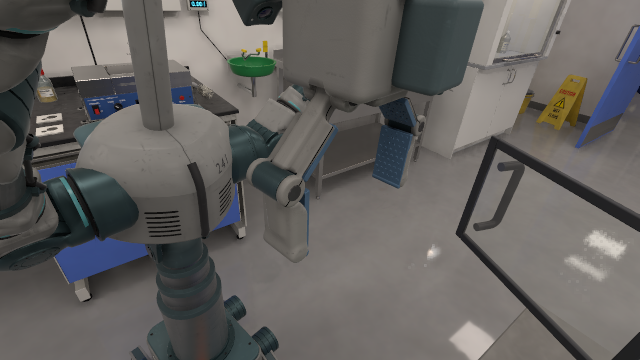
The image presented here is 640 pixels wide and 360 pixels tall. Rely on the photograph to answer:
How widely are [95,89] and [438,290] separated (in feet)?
6.00

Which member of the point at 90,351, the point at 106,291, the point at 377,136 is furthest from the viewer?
the point at 377,136

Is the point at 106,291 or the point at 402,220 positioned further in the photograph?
the point at 402,220

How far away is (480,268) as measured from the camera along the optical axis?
1.83m

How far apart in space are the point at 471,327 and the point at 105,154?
165.0cm

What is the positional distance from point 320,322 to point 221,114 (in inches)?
42.43

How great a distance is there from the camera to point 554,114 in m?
3.88

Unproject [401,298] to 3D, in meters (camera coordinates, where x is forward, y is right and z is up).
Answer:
(1.620, 0.425, -0.617)

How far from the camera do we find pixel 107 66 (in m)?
1.33

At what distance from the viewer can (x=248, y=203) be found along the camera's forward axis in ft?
7.38

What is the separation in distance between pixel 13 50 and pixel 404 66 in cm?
20.0

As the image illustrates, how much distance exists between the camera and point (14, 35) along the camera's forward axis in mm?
162

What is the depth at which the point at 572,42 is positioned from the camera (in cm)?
399.6

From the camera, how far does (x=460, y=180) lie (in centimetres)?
268.2

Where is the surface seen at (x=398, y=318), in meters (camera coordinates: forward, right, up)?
(1.520, 0.384, -0.677)

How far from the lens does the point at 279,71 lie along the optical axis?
2257 mm

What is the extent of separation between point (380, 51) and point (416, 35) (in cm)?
1.5

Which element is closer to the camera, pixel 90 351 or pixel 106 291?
pixel 90 351

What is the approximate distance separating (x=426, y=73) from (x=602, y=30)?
5.24 meters

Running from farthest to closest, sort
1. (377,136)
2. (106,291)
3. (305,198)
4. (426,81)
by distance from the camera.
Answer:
1. (377,136)
2. (106,291)
3. (305,198)
4. (426,81)

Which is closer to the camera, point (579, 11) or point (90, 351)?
point (90, 351)

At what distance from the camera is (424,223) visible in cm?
215.6

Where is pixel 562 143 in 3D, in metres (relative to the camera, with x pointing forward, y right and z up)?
(3.496, 2.727, 0.410)
